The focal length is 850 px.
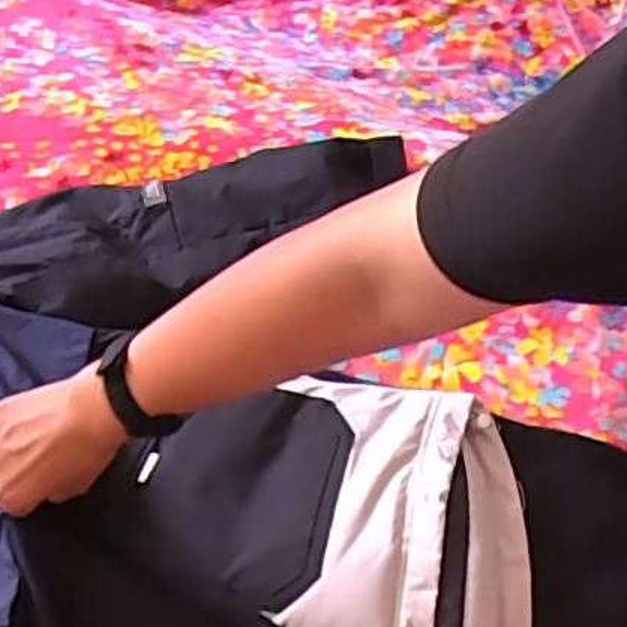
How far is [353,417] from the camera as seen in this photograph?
0.713m

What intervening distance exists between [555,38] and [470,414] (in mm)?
703

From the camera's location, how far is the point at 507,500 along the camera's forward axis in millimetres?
691

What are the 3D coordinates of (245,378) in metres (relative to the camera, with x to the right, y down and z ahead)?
(-0.035, 0.034, 0.440)

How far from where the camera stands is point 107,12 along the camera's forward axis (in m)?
1.075

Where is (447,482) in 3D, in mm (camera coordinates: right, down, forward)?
(104, 132, 657)

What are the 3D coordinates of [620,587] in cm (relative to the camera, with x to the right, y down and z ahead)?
(24.5, 21.9, 67.1)

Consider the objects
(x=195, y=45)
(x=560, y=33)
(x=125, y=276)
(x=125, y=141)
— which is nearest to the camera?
(x=125, y=276)

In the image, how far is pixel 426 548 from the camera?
2.039 feet

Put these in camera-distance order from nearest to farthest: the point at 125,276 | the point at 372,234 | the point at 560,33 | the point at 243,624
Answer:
1. the point at 372,234
2. the point at 243,624
3. the point at 125,276
4. the point at 560,33

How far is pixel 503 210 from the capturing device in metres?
0.320

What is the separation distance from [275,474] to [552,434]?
24.9 centimetres

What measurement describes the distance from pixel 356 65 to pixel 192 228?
467 millimetres

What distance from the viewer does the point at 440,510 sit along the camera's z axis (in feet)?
2.093

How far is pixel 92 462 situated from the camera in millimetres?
540

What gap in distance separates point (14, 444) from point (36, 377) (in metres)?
0.174

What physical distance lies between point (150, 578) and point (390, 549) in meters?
0.179

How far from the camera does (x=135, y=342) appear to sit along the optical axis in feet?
1.595

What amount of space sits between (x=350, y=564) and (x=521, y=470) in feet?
0.616

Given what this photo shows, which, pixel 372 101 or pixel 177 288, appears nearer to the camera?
pixel 177 288

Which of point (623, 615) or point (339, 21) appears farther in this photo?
point (339, 21)

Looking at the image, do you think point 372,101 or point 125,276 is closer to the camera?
point 125,276

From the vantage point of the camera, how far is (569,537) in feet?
2.250
